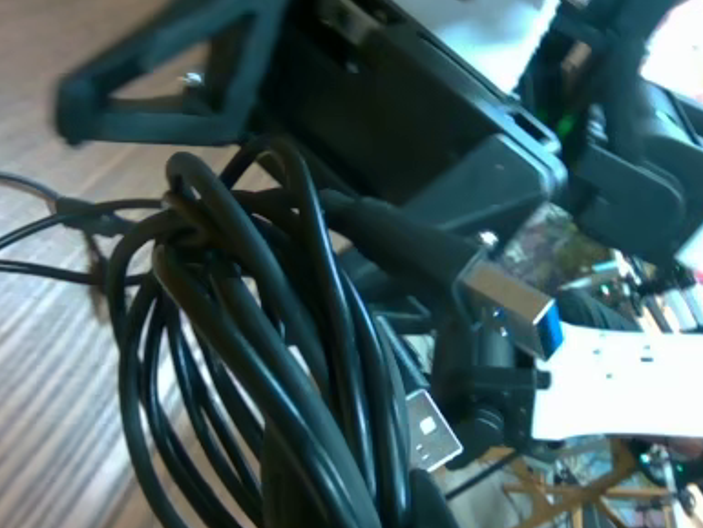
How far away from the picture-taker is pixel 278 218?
97 mm

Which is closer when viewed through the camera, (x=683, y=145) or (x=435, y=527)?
(x=435, y=527)

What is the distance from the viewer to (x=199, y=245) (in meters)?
0.09

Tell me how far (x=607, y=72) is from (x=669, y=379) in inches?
7.80

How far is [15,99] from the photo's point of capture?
0.35 metres

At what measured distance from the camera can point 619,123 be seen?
236 millimetres

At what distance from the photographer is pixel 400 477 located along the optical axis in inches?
3.14

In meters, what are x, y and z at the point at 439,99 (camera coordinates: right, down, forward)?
(0.025, -0.046, 0.166)

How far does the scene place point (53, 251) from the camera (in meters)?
0.33

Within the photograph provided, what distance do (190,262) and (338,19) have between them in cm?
11.1

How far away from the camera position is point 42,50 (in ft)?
1.24

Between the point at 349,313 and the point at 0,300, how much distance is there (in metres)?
0.27

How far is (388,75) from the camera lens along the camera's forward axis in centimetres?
17.0

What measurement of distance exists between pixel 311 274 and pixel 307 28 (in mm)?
116

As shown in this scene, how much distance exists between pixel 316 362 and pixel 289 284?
1.3cm

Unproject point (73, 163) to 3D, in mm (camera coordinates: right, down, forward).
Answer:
(-164, -59, 364)

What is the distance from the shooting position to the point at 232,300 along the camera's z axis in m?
0.09

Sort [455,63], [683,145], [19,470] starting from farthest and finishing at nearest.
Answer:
[19,470] → [683,145] → [455,63]

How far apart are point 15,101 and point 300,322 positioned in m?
0.33

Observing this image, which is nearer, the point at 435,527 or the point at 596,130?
the point at 435,527

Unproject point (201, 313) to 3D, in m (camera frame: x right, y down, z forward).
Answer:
(-0.021, 0.007, 0.084)

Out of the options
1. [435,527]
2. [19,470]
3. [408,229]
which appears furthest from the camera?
[19,470]

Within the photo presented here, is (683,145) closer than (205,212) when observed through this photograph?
No
